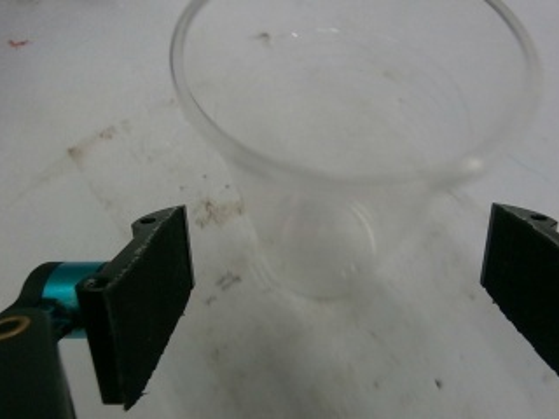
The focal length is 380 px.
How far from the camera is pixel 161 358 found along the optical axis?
0.134m

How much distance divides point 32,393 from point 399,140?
16.7 cm

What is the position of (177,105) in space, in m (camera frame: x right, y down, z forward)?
(-0.051, -0.052, 0.192)

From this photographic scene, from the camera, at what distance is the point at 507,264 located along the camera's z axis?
92mm

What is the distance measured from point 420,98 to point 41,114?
0.624 feet

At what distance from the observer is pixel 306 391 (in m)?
0.127

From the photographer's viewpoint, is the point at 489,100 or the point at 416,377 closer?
the point at 416,377

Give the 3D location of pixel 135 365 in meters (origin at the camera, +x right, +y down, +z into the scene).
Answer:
(-0.027, 0.030, 0.073)

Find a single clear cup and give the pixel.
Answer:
(355, 147)

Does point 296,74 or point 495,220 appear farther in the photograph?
point 296,74

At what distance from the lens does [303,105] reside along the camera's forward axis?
0.191 meters

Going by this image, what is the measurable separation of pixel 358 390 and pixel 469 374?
0.039 metres

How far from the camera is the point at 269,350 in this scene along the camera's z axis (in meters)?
0.134

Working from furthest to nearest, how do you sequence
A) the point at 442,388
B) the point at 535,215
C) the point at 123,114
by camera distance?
the point at 123,114, the point at 442,388, the point at 535,215

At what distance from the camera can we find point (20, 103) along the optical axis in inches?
7.70

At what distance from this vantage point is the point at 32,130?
187mm

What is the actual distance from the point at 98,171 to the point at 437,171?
15.3cm

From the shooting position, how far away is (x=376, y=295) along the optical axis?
142 mm
